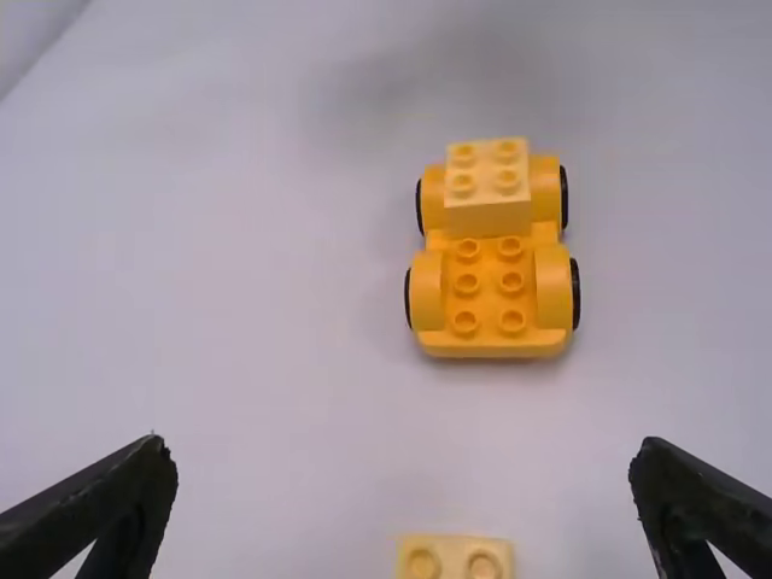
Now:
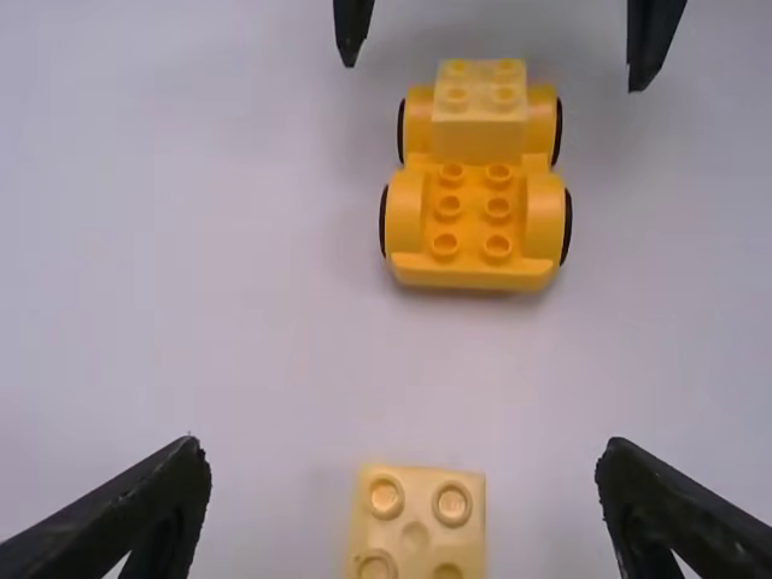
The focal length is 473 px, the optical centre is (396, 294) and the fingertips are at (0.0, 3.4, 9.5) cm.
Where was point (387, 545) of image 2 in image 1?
out of view
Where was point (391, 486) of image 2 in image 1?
[427, 557]
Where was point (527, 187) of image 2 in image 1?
[535, 262]
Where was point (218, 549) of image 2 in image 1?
out of view
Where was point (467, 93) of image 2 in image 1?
[473, 178]
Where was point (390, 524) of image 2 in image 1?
out of view
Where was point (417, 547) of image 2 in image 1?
out of view
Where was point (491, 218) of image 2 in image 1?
[506, 292]
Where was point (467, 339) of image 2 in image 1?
[492, 405]
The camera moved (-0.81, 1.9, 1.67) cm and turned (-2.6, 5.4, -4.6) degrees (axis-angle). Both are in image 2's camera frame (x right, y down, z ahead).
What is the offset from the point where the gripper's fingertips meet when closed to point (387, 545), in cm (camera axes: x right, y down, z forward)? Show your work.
Match in image 1: out of view, so can't triangulate
Estimated depth ≈ 10.9 cm
Right of the camera = (x - centre x) * depth / focal length = (387 - 396) * 10.9 / 473 = -0.2 cm
Down from the camera = (y - centre y) * depth / focal length = (545 - 294) * 10.9 / 473 = 5.8 cm
From the fingertips = (right, down, depth) - fingertips = (-0.2, 5.8, 10.9) - (0.0, 3.4, 9.5) = (-0.2, 2.4, 1.4) cm
Between the fingers? no
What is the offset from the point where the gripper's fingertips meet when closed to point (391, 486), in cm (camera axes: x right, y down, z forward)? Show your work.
Match in image 1: (427, 557)
Lens distortion: small
Without the rotation = (427, 557) rotated by (2.6, -5.4, 4.6) degrees = (362, 529)
Disparity in y = 529 - 486 = 43 px
Pixels from centre = 529 - 294 = 235 px
Depth = (focal length * move down - pixels from centre * move ahead) / disparity = (473 * 1.9 - 235 * 1.67) / 43 = (898.7 - 392.45) / 43 = 506.25 / 43 = 11.8 cm
Right of the camera = (x - centre x) * depth / focal length = (391 - 396) * 11.8 / 473 = -0.1 cm
Down from the camera = (y - centre y) * depth / focal length = (486 - 294) * 11.8 / 473 = 4.8 cm
From the fingertips = (right, down, depth) - fingertips = (-0.1, 4.8, 11.8) - (0.0, 3.4, 9.5) = (-0.1, 1.4, 2.3) cm
Between the fingers? no
